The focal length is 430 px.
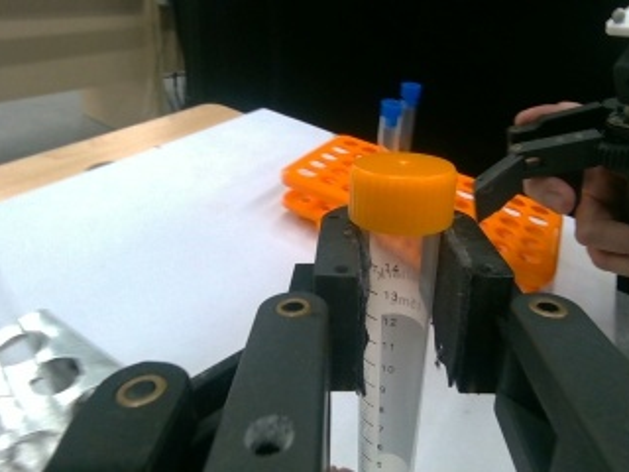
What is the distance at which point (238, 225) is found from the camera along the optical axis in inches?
15.53

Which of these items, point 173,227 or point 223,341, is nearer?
point 223,341

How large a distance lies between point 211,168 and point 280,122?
16.4cm

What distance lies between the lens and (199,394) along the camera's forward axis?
0.068 metres

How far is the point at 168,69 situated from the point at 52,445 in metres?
1.820

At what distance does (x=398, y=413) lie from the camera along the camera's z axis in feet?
0.321

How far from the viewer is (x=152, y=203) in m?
0.409

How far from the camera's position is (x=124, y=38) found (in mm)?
1603

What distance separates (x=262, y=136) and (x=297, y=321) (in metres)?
0.513

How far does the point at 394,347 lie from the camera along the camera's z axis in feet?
0.306

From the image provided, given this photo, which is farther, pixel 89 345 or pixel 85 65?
pixel 85 65

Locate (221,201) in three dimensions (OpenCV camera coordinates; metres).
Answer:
(-0.090, -0.034, 0.424)

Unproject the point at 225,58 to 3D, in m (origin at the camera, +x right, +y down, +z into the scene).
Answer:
(-0.286, -0.575, 1.395)

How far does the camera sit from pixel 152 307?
30.4cm

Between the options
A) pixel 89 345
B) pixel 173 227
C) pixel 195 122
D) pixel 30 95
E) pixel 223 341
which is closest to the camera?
pixel 89 345

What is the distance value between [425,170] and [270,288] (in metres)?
0.255

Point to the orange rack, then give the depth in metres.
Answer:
[523,231], 0.347 metres

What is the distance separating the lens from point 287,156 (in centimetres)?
52.1

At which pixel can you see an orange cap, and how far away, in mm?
(401, 193), 84 mm
